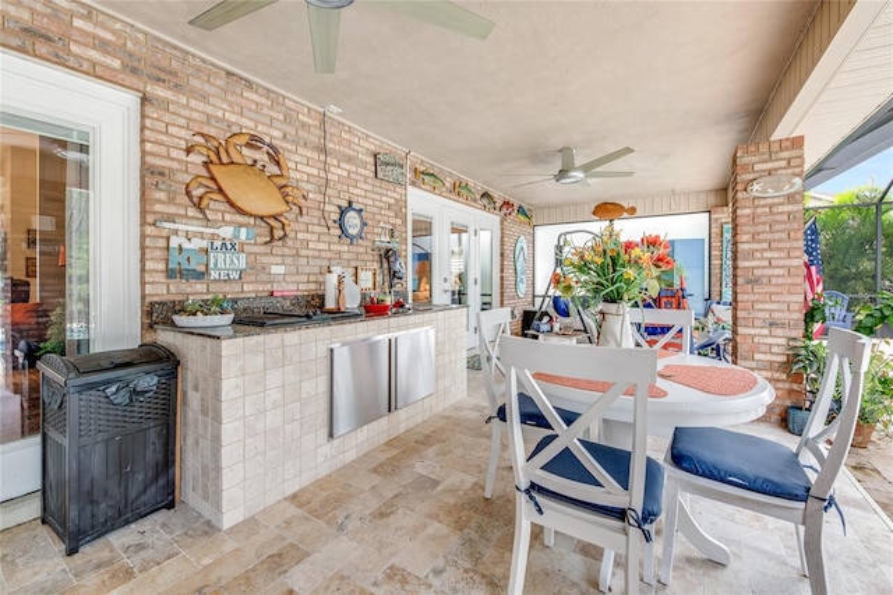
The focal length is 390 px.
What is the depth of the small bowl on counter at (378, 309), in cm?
290.2
